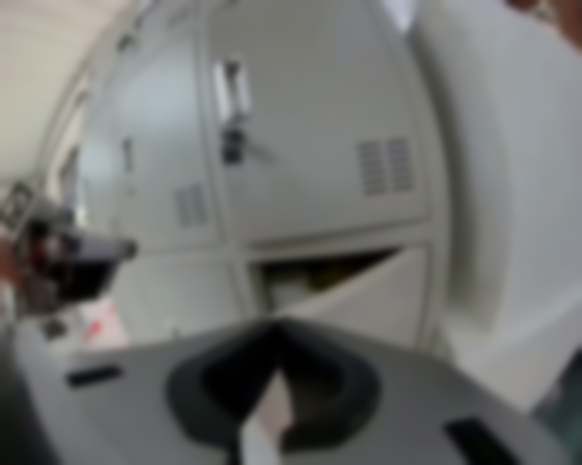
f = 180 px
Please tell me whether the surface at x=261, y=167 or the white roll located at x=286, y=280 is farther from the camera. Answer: The white roll located at x=286, y=280.
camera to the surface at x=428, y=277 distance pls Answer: 0.204 metres.
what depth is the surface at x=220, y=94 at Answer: 0.194 metres.
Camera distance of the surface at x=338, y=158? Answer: 0.196 metres.
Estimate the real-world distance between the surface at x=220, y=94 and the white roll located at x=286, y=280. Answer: 0.348 metres.
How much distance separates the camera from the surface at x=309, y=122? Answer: 0.191 metres.
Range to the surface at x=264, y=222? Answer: 0.224 metres.
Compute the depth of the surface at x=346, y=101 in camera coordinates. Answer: 0.180 metres.
